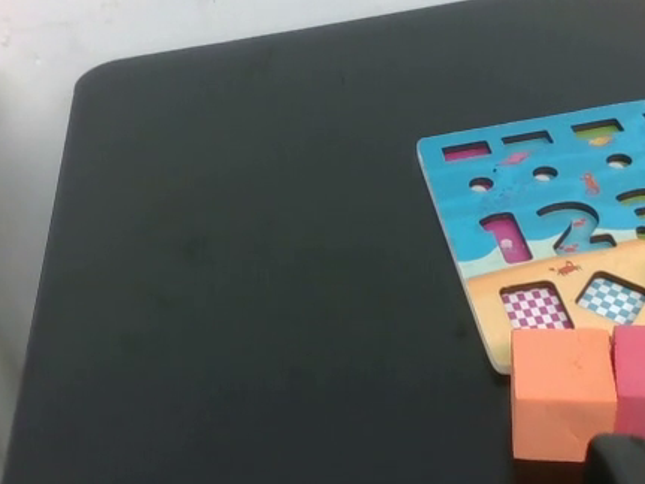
The range from the camera to the surface at (12, 469) is 36.2 centimeters.
Between the surface at (456, 33) and the surface at (118, 309), the one more in the foreground is the surface at (118, 309).
The z-distance from the camera to the surface at (188, 478) is 34.9 centimeters.
Seen from the camera, the surface at (499, 102) lies at a depth of 54.6 centimeters.
